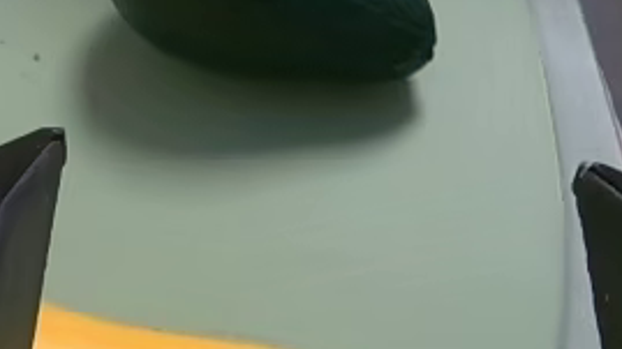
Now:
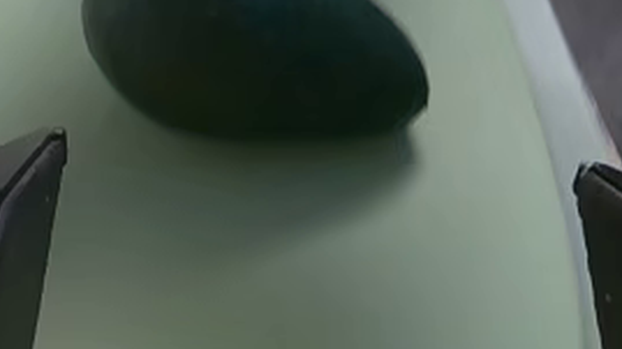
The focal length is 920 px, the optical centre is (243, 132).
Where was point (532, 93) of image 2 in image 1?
[548, 67]
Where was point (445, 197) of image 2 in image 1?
[442, 154]
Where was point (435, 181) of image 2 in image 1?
[435, 138]
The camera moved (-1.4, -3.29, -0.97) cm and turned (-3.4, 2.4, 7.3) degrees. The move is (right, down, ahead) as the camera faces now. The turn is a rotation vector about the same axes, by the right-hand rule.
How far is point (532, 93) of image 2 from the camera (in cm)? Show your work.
Same point in image 1: (548, 67)
Lens distortion: small
With the camera's turn undone = (548, 67) rotated by (3.4, -2.4, -7.3) degrees = (494, -23)
Disparity in y = -23 - 93 = -116 px
Pixels from centre = -23 - 132 = -155 px
Depth = (focal length * move down - pixels from centre * move ahead) / disparity = (920 * (-3.29) - (-155) * (-0.97)) / (-116) = (-3026.8 - 150.35) / (-116) = -3177.15 / (-116) = 27.4 cm
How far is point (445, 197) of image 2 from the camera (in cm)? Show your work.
Same point in image 1: (442, 154)
Lens distortion: small
With the camera's turn undone = (442, 154) rotated by (3.4, -2.4, -7.3) degrees = (400, 77)
Disparity in y = 77 - 197 = -120 px
Pixels from centre = 77 - 132 = -55 px
Depth = (focal length * move down - pixels from centre * move ahead) / disparity = (920 * (-3.29) - (-55) * (-0.97)) / (-120) = (-3026.8 - 53.35) / (-120) = -3080.15 / (-120) = 25.7 cm
